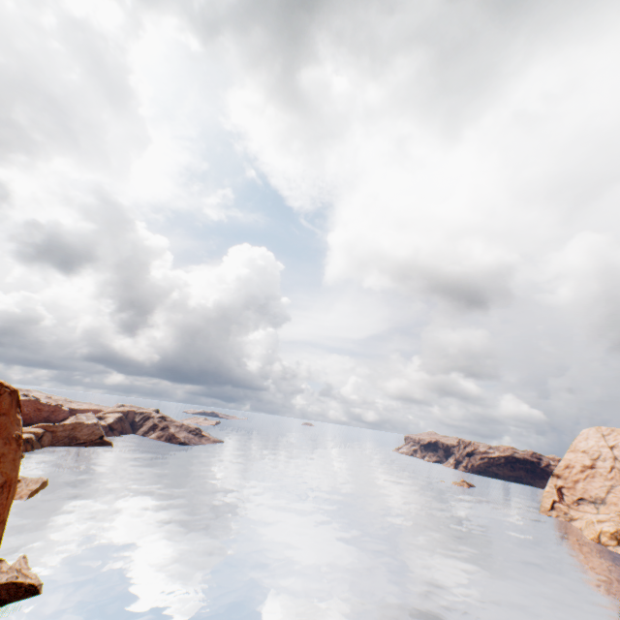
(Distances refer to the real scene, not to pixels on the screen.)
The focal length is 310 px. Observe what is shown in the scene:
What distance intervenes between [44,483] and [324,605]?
2209 inches

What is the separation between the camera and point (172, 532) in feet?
158

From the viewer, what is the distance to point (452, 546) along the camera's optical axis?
58.0 metres

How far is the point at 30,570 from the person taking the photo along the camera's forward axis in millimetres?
34594

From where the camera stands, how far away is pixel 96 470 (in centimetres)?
7481

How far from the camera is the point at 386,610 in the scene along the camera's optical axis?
36156 millimetres

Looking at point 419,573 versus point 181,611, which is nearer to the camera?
point 181,611

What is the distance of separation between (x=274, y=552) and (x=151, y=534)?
18753 millimetres

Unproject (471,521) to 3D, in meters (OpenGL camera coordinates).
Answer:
(39.15, -51.38, -75.25)

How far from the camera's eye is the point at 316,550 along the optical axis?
48781 mm

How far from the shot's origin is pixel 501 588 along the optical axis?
44969 mm

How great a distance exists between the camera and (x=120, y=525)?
4816 centimetres

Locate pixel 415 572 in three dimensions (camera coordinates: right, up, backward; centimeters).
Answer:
(1570, -3915, -4631)

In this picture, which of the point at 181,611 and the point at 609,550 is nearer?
the point at 181,611

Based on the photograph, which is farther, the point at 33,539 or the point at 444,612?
the point at 33,539

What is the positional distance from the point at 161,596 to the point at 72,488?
41.3 metres

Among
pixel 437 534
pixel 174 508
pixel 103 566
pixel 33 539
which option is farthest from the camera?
pixel 437 534

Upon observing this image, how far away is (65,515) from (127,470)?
31.6 m

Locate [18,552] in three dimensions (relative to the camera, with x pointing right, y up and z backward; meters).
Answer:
(-35.27, -29.40, -37.56)

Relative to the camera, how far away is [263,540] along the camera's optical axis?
50031mm

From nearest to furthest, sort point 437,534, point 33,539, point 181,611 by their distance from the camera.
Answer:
1. point 181,611
2. point 33,539
3. point 437,534

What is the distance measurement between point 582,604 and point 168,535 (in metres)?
60.6

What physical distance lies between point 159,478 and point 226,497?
19771 mm
